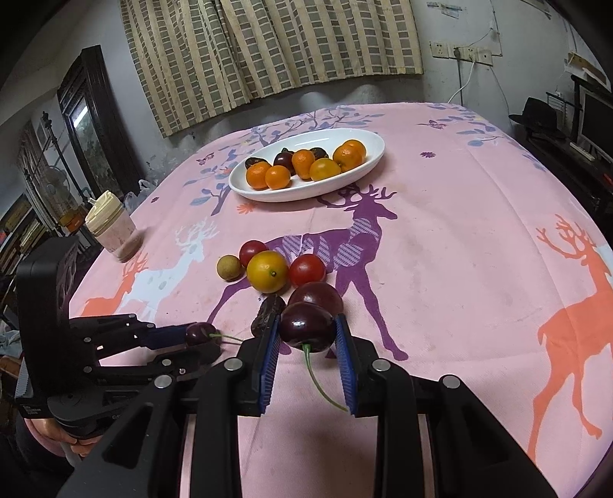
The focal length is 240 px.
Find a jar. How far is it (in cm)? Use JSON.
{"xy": [109, 222], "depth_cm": 29.3}
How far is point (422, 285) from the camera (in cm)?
17.4
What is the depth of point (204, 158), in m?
0.60
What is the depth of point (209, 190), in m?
0.42
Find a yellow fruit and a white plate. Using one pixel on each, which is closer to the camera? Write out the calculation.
Yellow fruit: pixel (267, 268), depth ≈ 18.9 cm
White plate: pixel (326, 139), depth ≈ 42.0 cm
Compare the depths: 18.9 < 42.0
Closer: yellow fruit
